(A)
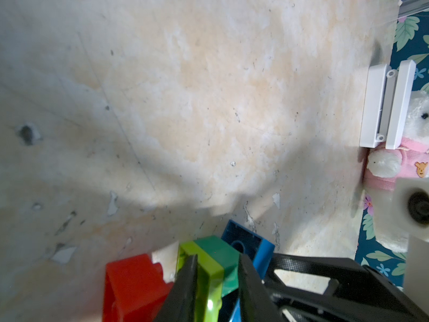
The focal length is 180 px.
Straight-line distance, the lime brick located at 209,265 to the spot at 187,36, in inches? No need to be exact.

4

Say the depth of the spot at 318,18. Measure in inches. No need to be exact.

7

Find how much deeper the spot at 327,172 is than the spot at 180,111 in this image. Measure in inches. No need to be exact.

6

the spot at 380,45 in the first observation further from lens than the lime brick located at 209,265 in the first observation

yes

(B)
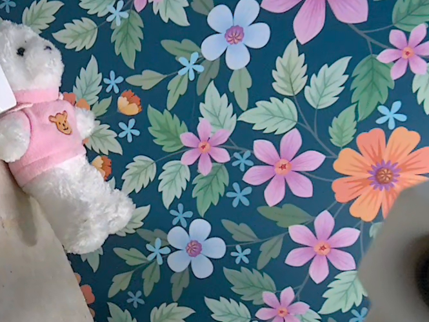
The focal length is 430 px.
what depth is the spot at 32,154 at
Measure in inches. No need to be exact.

20

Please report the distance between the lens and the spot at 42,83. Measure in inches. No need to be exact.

21

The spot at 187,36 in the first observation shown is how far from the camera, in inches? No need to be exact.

4

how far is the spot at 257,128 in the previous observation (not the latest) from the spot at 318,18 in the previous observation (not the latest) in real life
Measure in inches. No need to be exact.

6

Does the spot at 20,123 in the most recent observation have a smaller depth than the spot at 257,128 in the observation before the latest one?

no

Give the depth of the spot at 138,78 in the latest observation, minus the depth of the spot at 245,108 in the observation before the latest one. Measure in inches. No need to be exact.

23

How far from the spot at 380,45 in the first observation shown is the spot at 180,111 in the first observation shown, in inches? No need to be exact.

20

